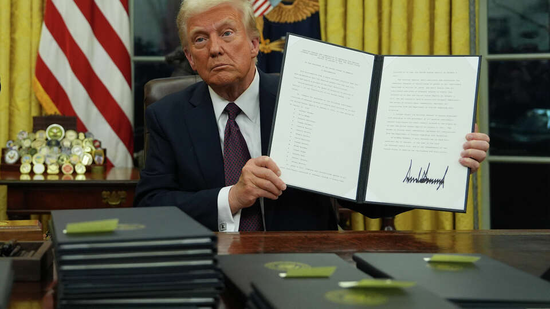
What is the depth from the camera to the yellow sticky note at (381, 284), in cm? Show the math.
Edge pixels: (338, 283), (414, 283)
Real size across the line of sight: about 9.4 cm
Apparent size = 414 - 338 = 76 px
Focal length: about 590 px
Depth = focal length * real size / apparent size = 590 * 9.4 / 76 = 73.0 cm
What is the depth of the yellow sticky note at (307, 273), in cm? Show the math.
Edge pixels: (279, 274), (334, 271)
Real size across the line of sight: about 7.7 cm
Apparent size = sqrt((334 - 279)^2 + (274 - 271)^2) = 55 px
Depth = focal length * real size / apparent size = 590 * 7.7 / 55 = 82.6 cm
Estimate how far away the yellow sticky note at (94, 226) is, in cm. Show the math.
Edge pixels: (63, 230), (118, 224)
Real size across the line of sight: about 7.5 cm
Apparent size = sqrt((118 - 63)^2 + (230 - 224)^2) = 55 px
Depth = focal length * real size / apparent size = 590 * 7.5 / 55 = 80.5 cm
